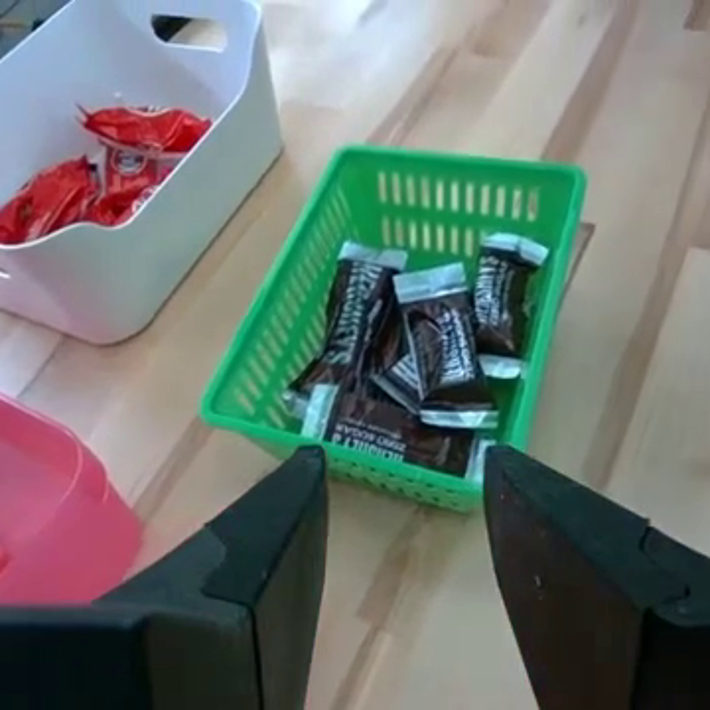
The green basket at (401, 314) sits 27.8 cm from the camera.
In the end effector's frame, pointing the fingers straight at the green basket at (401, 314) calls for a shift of 1.2 cm to the right and 2.1 cm down.
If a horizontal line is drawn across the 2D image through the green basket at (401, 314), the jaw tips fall below it.
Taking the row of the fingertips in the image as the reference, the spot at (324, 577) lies below it.
